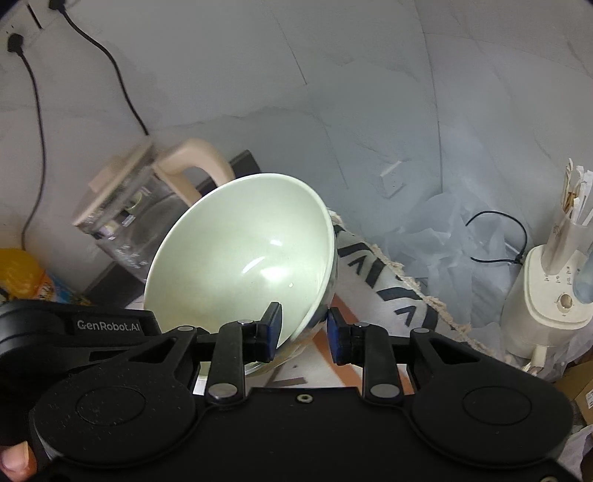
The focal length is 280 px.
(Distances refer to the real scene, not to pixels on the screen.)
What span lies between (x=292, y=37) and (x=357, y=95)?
8.27 inches

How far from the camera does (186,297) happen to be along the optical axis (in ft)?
0.650

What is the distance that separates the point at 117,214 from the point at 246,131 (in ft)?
0.994

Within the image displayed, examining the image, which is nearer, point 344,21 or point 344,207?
point 344,21

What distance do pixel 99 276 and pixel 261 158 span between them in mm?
419

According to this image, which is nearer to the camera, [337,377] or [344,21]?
[337,377]

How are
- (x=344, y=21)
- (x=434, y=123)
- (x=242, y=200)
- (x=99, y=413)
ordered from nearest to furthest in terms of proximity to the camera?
(x=99, y=413) < (x=242, y=200) < (x=344, y=21) < (x=434, y=123)

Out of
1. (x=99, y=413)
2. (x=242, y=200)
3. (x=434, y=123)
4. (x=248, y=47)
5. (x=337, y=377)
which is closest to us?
(x=99, y=413)

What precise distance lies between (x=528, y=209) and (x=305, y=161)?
66.4cm

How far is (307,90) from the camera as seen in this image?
489 mm

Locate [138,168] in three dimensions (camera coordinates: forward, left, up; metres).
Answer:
(0.251, 0.179, 0.083)

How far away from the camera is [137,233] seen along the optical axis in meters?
0.271

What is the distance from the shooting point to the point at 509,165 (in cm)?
59.3

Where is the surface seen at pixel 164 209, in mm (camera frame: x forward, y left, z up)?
(287, 161, 40)

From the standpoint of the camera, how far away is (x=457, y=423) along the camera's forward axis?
0.133 ft

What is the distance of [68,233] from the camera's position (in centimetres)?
37.5

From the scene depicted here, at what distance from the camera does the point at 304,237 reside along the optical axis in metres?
0.193

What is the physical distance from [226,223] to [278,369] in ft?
0.516

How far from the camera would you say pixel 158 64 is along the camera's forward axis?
0.323m

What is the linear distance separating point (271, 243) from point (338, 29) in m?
0.499

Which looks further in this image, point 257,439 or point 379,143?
point 379,143

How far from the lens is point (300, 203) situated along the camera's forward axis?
0.181 meters

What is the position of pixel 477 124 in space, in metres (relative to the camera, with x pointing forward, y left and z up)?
(0.603, -0.482, 0.336)
